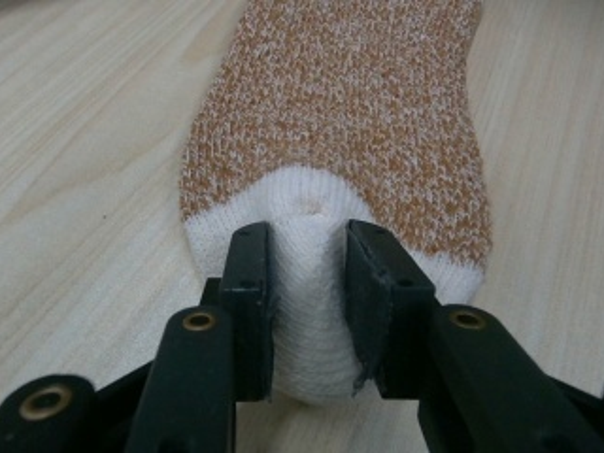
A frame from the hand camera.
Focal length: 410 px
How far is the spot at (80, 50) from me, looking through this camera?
15.0cm
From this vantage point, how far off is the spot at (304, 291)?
9.8cm
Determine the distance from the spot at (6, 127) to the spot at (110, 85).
3.7cm
